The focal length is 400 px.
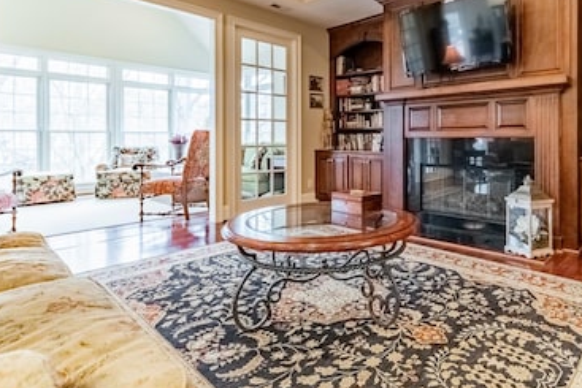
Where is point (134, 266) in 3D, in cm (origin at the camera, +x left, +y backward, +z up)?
(108, -329, -49)

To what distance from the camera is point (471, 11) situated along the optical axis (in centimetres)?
321

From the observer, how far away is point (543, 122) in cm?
296

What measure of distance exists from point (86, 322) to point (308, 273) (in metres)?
0.99

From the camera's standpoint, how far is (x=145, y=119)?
842 cm

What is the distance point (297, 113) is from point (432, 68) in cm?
216

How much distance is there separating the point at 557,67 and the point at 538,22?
44 centimetres

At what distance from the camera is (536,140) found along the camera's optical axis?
3023 mm

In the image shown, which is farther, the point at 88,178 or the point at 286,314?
the point at 88,178

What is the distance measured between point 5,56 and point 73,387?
762 cm

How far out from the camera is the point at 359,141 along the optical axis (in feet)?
18.1

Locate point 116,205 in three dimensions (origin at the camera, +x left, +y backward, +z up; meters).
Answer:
(2.47, -6.62, -0.09)

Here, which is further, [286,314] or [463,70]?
[463,70]

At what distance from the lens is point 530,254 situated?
289cm

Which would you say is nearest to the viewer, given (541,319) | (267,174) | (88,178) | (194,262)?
(541,319)

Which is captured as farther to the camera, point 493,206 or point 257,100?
point 257,100

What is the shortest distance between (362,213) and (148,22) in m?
7.37

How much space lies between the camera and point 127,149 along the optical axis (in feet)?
26.1

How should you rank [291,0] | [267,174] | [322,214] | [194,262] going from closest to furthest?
[322,214] < [194,262] < [291,0] < [267,174]

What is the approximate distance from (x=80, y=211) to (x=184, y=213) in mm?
1806

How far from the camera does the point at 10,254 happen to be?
2033 mm

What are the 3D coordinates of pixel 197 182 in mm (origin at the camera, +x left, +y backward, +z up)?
(1061, -5178, 182)

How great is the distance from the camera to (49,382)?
2.38ft
